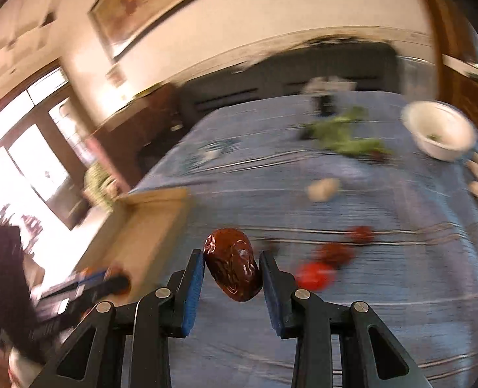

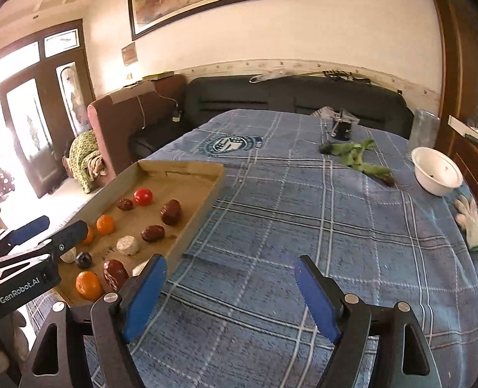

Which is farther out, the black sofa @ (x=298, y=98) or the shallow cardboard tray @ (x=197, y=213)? black sofa
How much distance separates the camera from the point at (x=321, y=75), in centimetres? 118.8
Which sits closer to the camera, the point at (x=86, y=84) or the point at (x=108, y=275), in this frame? point at (x=108, y=275)
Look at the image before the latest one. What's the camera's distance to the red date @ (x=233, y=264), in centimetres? 10.3
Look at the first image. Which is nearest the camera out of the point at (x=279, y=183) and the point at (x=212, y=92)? point at (x=279, y=183)
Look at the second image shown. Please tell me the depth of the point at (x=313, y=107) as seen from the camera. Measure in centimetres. 118.3
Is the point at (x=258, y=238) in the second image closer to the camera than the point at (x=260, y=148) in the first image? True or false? True
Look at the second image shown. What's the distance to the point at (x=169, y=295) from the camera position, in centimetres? 18.8
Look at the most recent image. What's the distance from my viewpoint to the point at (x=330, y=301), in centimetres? 6.8
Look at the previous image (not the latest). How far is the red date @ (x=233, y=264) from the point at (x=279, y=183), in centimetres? 22.6
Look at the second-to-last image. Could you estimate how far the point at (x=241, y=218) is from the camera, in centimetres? 29.1
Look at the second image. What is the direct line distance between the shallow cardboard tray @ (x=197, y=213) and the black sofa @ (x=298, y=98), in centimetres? 126.0
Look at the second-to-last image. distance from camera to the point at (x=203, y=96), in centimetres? 147.8
